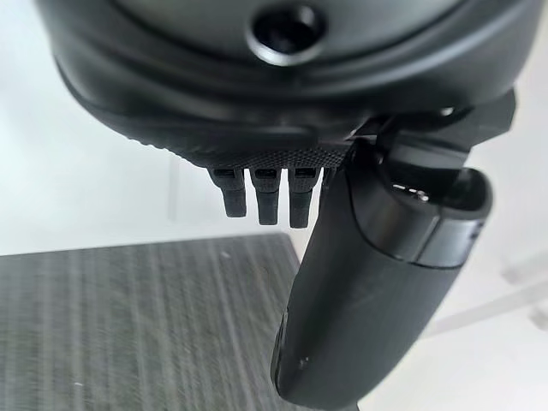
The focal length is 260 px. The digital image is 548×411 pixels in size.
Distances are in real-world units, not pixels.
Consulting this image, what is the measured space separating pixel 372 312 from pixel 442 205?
0.03m

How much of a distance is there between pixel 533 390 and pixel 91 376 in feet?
2.31

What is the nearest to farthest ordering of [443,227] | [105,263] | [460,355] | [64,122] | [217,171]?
1. [443,227]
2. [217,171]
3. [64,122]
4. [460,355]
5. [105,263]

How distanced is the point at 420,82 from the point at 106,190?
0.54m

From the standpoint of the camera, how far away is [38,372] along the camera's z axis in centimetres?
44.1

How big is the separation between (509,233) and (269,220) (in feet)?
1.22

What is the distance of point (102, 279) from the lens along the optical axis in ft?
1.82

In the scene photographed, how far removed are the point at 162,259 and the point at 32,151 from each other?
0.33m

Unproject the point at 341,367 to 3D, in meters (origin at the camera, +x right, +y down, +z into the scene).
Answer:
(0.016, 0.045, 0.077)

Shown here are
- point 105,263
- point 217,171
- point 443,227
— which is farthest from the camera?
point 105,263

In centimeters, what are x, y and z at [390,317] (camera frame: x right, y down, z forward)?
(2.7, 2.6, 6.6)

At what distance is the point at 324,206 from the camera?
68 millimetres

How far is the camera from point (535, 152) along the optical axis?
1.095ft

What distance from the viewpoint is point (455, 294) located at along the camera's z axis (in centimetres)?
43.1

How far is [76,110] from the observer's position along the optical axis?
1.096 feet

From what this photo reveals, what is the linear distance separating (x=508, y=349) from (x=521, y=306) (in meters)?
0.07

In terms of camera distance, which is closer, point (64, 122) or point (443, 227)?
point (443, 227)

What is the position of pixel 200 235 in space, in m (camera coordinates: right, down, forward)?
(-0.229, 0.053, 0.697)

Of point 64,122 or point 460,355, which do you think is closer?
point 64,122

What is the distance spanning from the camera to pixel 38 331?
0.47 meters

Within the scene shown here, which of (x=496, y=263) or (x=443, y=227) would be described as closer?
(x=443, y=227)

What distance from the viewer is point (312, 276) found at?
0.07m

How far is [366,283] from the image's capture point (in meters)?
0.06
